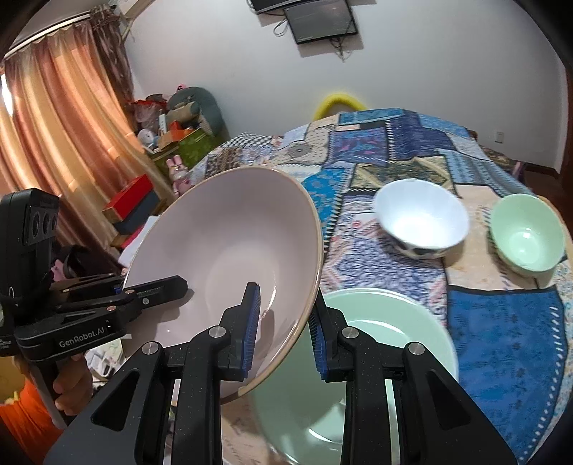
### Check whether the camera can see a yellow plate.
no

